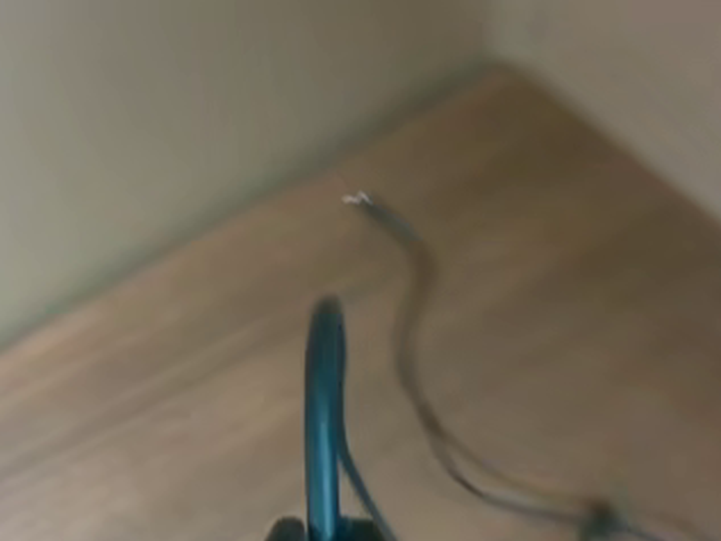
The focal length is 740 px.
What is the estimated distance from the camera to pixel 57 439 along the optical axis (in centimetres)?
53.4

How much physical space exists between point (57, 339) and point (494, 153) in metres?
0.39

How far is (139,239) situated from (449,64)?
313mm

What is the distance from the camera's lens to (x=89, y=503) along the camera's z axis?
50.2 cm

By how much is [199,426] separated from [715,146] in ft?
1.37

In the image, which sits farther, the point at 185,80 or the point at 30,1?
the point at 185,80

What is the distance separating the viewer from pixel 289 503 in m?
0.48

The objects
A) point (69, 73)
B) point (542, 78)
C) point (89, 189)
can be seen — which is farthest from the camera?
point (542, 78)

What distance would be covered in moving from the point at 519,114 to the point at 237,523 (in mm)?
413

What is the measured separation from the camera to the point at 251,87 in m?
0.57

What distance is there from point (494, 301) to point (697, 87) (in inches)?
7.96

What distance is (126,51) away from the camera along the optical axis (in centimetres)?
49.2

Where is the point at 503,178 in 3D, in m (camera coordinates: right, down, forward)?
(0.117, -0.076, 0.616)

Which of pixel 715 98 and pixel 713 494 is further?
pixel 715 98

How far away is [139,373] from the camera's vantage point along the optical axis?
0.56 meters

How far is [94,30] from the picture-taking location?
0.47 metres

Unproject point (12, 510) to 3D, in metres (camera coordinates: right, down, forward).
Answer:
(-0.246, 0.170, 0.507)

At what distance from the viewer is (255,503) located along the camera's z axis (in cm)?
48.6

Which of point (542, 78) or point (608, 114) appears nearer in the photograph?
point (608, 114)

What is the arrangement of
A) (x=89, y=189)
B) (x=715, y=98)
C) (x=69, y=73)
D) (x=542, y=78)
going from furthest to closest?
(x=542, y=78)
(x=89, y=189)
(x=715, y=98)
(x=69, y=73)

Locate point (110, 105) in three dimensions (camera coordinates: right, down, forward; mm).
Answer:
(-175, -115, 511)

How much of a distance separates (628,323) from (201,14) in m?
0.37

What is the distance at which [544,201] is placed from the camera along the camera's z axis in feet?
1.96
